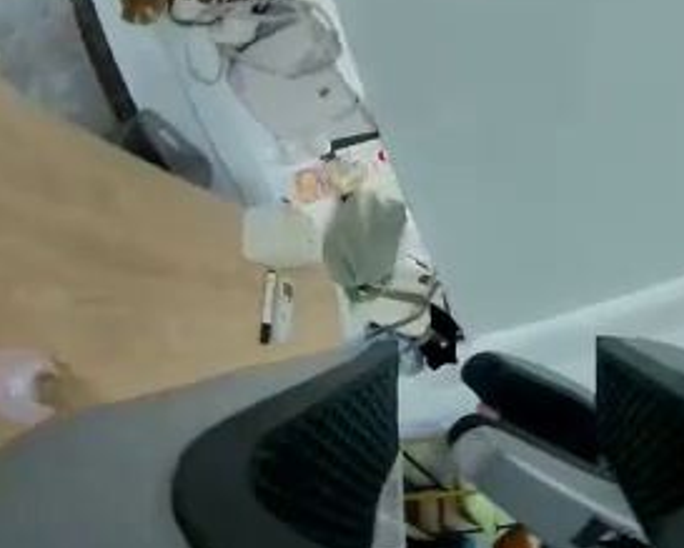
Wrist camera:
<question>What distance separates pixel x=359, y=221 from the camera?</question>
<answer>116.7 cm</answer>
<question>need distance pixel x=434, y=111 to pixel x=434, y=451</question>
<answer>137.5 cm</answer>
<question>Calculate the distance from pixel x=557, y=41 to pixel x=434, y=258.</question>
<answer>81.3 cm</answer>
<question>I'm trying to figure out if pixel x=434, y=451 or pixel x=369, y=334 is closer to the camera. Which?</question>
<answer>pixel x=369, y=334</answer>
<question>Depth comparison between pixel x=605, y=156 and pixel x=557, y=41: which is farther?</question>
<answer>pixel x=605, y=156</answer>
